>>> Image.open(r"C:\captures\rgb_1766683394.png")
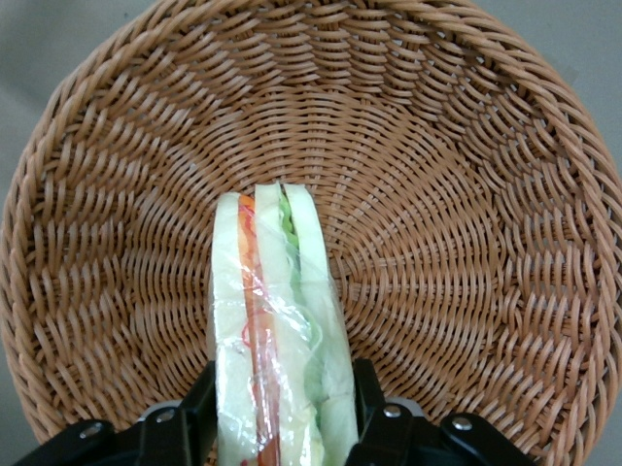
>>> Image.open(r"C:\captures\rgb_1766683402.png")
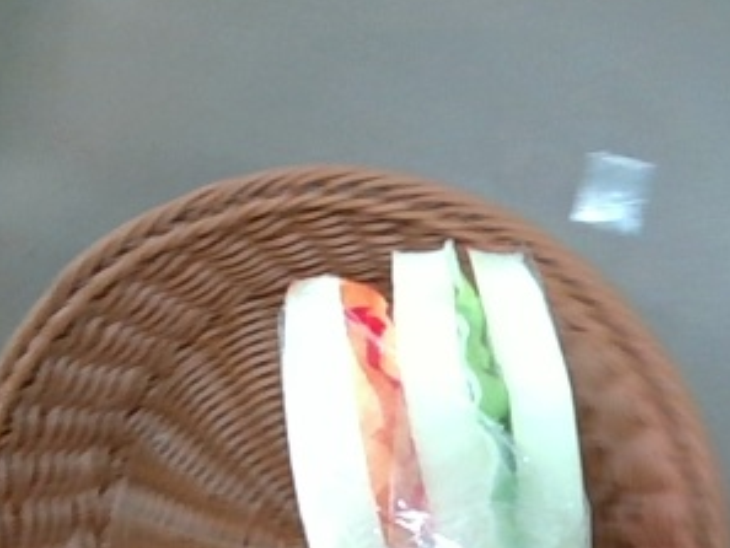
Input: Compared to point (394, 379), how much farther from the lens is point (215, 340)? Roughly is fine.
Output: Approximately 251 mm
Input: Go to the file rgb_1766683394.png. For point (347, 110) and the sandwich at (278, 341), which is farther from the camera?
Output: Point (347, 110)
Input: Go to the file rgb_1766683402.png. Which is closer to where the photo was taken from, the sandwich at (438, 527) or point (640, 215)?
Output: The sandwich at (438, 527)
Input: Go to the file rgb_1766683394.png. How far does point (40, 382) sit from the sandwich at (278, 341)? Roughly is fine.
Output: Approximately 132 mm
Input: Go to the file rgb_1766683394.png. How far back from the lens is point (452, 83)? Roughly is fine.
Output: Approximately 184 mm
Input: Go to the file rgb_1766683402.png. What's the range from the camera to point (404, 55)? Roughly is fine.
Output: Approximately 414 mm
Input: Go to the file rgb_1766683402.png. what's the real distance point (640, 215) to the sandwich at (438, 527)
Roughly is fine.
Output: Approximately 273 mm
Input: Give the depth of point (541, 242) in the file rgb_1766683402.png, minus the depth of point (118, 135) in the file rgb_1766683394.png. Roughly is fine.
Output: 143 mm
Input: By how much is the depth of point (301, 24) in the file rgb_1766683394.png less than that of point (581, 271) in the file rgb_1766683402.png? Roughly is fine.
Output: 152 mm
